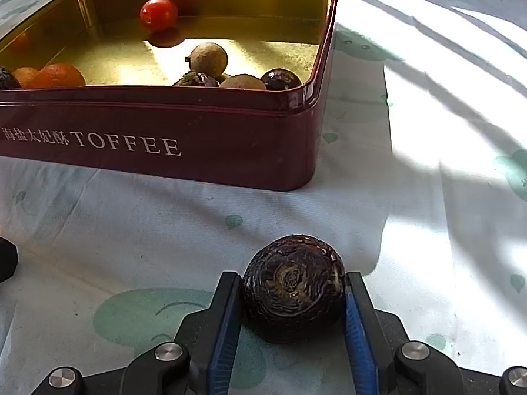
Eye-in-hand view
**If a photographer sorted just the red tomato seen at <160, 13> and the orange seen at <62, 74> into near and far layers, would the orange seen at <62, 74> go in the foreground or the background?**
The foreground

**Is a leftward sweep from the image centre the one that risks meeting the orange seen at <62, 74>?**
Yes

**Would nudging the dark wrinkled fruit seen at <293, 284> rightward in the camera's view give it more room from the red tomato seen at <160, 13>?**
Yes

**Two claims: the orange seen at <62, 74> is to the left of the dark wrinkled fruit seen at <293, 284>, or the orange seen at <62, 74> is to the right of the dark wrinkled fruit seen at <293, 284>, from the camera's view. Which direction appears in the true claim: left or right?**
Left

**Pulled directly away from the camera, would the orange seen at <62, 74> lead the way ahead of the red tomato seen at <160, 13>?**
No

